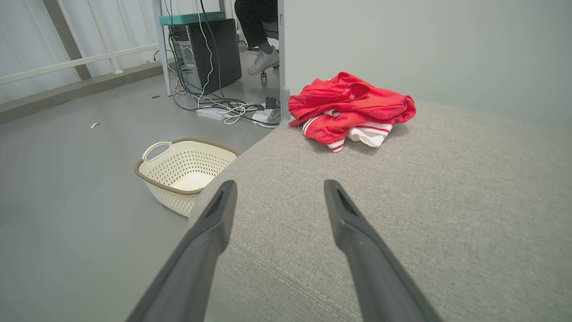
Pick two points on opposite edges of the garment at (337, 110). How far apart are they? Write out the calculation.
Real size ≈ 15.4 cm
Edges: (294, 95), (390, 130)
Apparent size = sqrt((390 - 294)^2 + (130 - 95)^2) = 102 px
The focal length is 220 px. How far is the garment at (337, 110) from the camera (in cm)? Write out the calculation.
Depth = focal length * real size / apparent size = 220 * 15.4 / 102 = 33.2 cm
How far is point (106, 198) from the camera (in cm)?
74.5
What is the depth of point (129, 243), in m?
0.598
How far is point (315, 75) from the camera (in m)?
0.847
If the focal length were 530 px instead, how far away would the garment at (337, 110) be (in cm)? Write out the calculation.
Depth = focal length * real size / apparent size = 530 * 15.4 / 102 = 80.0 cm
